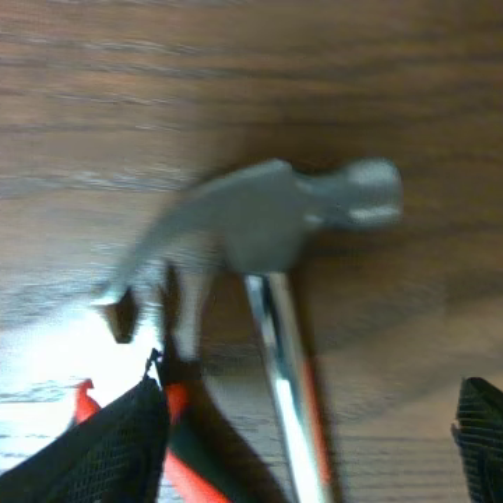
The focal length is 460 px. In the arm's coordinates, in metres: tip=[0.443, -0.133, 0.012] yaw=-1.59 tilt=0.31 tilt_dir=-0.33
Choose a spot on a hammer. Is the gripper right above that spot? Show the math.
Hammer: at (266, 204)
Where the gripper would land: (301, 374)
Offset right in the image ≈ -0.009 m
Offset up in the image ≈ 0.043 m
Image right, in the arm's axes = (cos(yaw), sin(yaw)) = (cos(-1.59), sin(-1.59)) = (-0.019, -1.000)
Image up, in the arm's axes = (-sin(yaw), cos(yaw)) = (1.000, -0.019)
Move = offset right × image right + offset up × image up = -0.009 × (-0.019, -1.000) + 0.043 × (1.000, -0.019) = (0.043, 0.008) m
Target = tip + move = (0.443, -0.133) + (0.043, 0.008) = (0.486, -0.125) m
Distance to move = √(0.043² + 0.008²) = 0.044 m
Lined up (within 0.02 m)? 0.044 ≥ 0.02, so no
